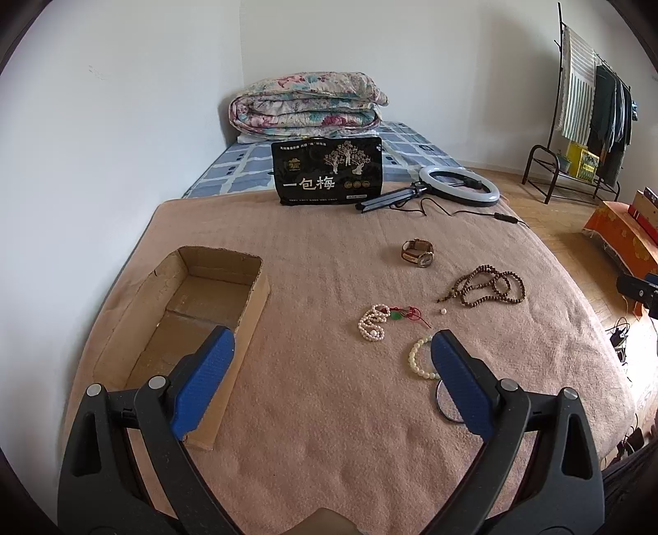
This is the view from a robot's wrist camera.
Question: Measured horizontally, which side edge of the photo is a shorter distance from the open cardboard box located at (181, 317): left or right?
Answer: left

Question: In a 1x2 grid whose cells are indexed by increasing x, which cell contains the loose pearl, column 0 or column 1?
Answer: column 1

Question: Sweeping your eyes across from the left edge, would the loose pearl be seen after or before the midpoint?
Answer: after

